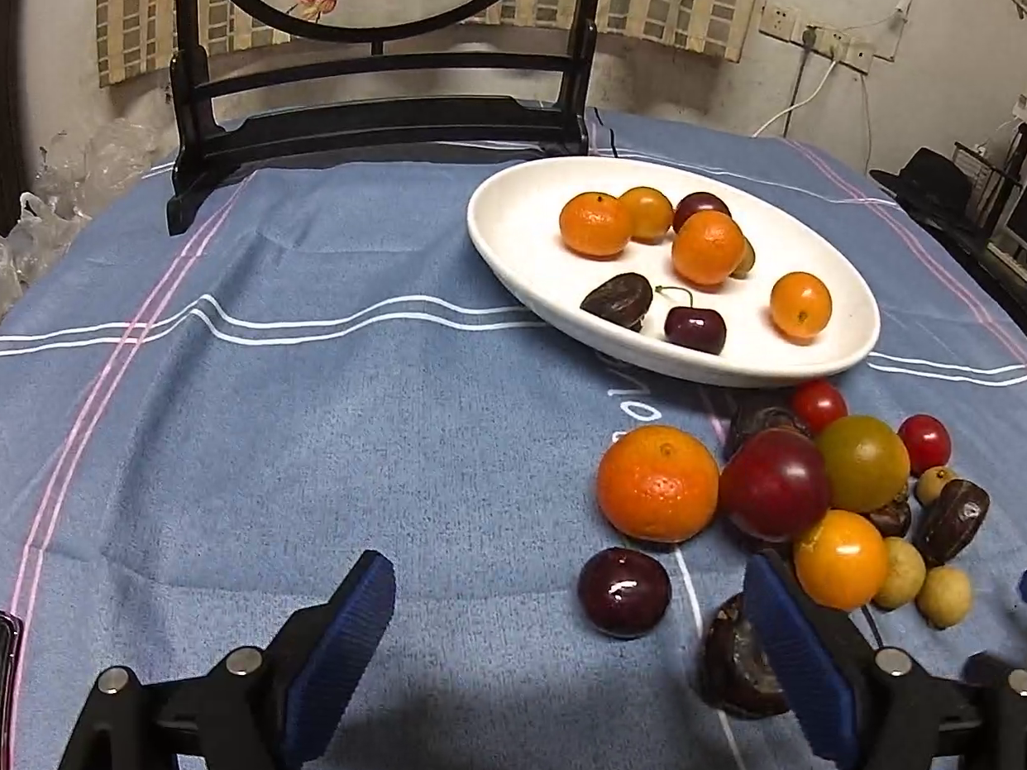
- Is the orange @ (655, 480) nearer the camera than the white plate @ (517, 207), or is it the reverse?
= orange
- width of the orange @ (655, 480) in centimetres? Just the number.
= 4.1
